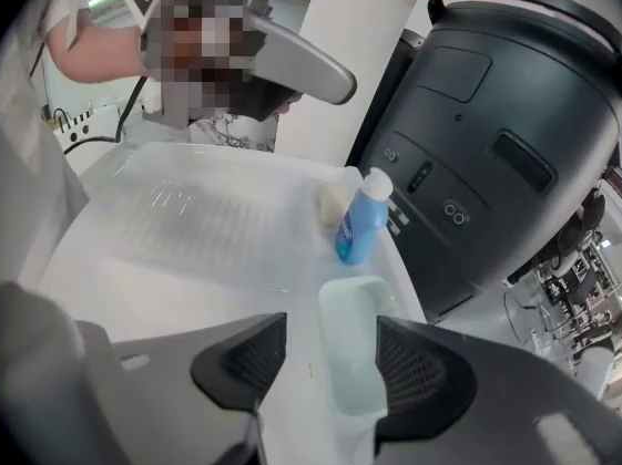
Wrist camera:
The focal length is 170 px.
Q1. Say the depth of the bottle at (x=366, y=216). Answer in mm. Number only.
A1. 161

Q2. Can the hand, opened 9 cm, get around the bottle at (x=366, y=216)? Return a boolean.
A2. true

